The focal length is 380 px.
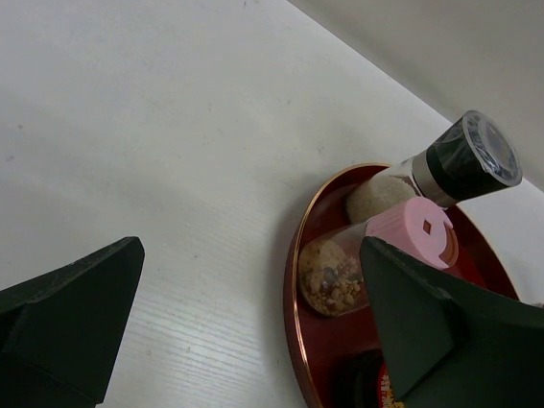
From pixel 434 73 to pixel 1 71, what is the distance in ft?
1.751

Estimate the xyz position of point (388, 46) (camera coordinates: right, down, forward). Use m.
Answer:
(0.166, -0.226, 0.538)

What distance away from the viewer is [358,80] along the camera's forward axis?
0.481 meters

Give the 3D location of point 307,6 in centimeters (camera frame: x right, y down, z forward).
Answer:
(4.7, -26.5, 50.0)

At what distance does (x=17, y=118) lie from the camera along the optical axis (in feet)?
0.775

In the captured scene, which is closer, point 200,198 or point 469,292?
point 469,292

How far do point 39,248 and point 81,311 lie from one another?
138mm

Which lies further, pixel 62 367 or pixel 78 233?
pixel 78 233

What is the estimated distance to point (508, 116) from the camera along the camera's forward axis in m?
0.588

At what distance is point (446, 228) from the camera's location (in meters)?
0.236

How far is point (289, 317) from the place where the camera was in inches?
10.36

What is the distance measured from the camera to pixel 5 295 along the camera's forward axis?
87mm

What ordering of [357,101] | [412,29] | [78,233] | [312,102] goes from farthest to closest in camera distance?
[412,29], [357,101], [312,102], [78,233]

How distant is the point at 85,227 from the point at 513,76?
0.583 m

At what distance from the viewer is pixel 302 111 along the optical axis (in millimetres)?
393

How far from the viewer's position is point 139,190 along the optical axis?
260mm

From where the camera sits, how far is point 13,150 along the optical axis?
227 millimetres

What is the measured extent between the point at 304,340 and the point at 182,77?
24.0 centimetres

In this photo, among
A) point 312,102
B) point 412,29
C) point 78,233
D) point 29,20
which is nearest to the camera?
point 78,233

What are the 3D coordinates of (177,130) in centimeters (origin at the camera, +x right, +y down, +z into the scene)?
(-7.6, -6.0, 29.9)

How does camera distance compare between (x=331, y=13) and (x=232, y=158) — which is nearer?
(x=232, y=158)

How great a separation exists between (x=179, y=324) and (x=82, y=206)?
97mm

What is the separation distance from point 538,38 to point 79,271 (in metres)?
0.595
